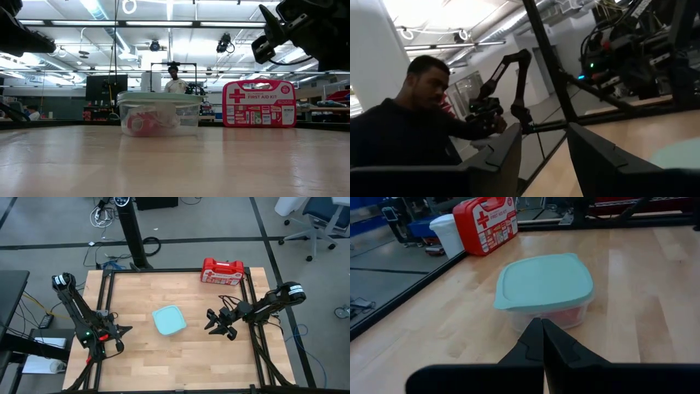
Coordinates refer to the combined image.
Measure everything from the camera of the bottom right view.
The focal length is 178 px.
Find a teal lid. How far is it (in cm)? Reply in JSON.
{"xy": [544, 281], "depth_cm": 29.5}
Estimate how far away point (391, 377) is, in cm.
27.8
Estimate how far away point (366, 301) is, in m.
2.02
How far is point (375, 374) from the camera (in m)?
0.29
